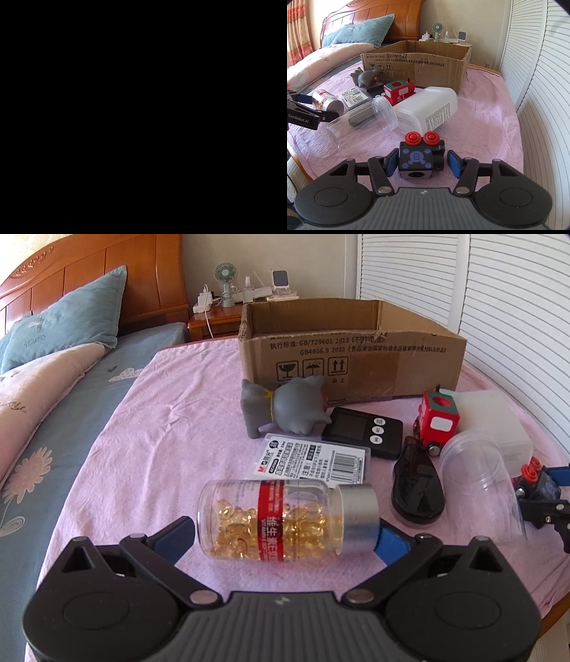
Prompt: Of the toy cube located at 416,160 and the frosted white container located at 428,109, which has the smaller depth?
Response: toy cube

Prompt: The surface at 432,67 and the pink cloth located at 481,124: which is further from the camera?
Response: surface at 432,67

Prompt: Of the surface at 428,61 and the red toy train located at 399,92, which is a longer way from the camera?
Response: surface at 428,61

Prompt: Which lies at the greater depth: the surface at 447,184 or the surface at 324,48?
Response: surface at 324,48

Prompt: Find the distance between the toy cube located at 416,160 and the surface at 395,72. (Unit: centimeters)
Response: 22.8

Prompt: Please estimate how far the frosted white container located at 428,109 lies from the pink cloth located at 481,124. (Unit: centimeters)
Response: 10.6

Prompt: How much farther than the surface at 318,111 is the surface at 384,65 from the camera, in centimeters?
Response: 13.0

